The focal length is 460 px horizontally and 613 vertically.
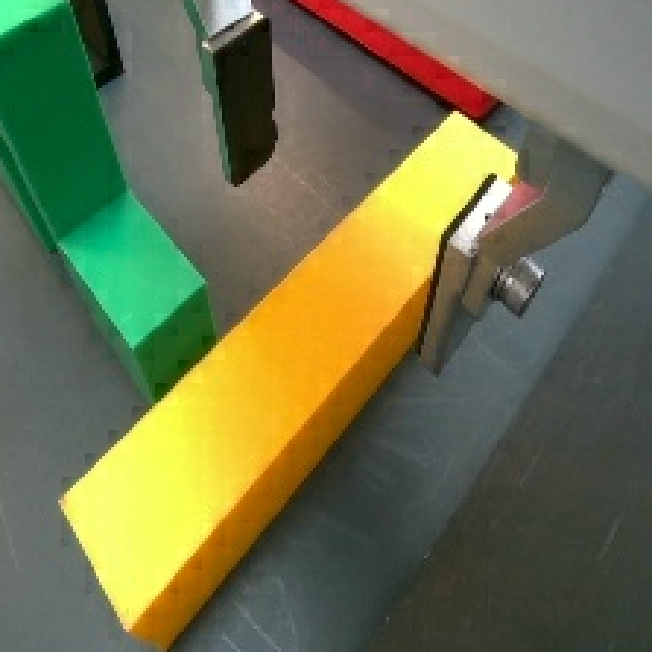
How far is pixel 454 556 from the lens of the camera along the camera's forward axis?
0.145m

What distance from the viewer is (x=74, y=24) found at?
0.135m

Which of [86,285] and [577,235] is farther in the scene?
[577,235]

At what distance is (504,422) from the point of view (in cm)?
18.5

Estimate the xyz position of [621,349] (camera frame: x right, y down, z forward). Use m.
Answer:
(0.107, 0.006, 0.168)

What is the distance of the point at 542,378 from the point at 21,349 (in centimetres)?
21.9

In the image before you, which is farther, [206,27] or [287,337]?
[287,337]

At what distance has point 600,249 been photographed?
0.751 feet

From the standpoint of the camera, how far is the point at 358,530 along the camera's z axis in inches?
6.47

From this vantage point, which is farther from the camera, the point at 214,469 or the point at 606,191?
the point at 606,191

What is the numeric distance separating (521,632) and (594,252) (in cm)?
16.3

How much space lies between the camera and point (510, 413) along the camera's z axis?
0.187m

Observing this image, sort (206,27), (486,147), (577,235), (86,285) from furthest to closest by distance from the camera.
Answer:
(577,235), (486,147), (86,285), (206,27)

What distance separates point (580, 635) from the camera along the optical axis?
108mm

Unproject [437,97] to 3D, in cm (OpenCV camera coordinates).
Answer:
(6.7, -10.4, 28.0)

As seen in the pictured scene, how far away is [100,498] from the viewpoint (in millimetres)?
129

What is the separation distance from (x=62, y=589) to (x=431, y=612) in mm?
123

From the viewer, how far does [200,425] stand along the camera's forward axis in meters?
0.141

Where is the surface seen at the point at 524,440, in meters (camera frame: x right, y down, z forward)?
(0.071, 0.031, 0.164)

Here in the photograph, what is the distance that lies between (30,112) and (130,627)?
0.117 metres

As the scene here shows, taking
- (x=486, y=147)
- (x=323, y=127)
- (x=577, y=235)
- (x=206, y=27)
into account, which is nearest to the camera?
(x=206, y=27)

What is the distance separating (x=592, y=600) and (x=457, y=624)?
3.5 centimetres

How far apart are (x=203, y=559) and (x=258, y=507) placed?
2.2 centimetres
